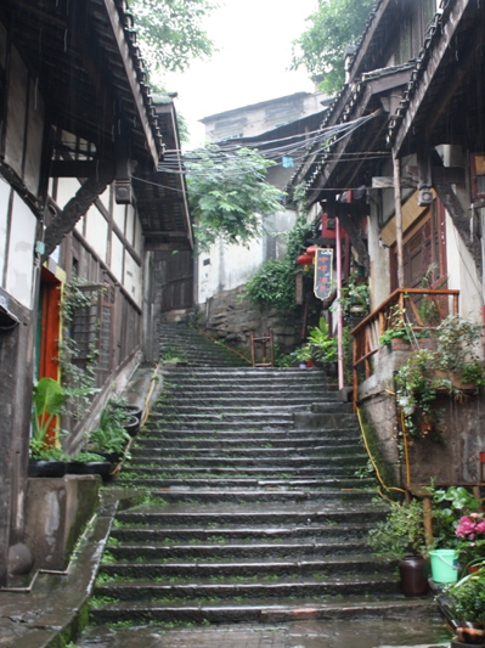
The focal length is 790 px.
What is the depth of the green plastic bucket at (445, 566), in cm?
871.9
